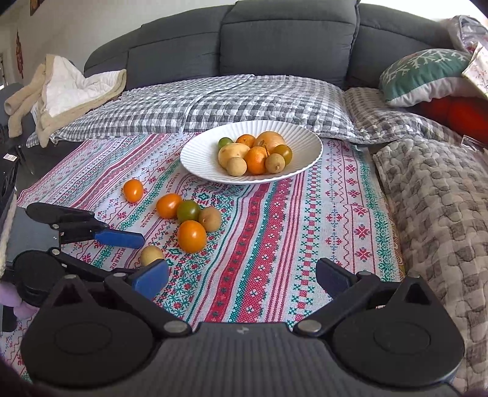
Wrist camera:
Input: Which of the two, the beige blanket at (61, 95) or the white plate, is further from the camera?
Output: The beige blanket.
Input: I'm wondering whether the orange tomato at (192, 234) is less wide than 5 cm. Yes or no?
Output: Yes.
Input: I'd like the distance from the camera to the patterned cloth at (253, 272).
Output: 20.3 cm.
